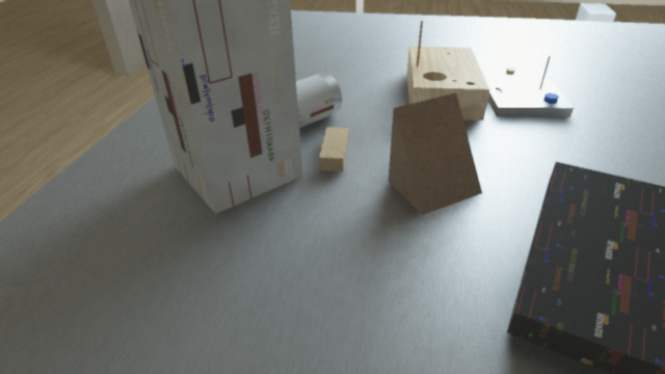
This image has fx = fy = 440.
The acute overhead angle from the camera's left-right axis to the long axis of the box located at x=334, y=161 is 84°.
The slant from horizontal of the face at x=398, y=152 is 90°.
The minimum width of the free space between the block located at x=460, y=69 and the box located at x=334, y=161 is 11 cm.
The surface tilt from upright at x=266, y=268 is 90°.
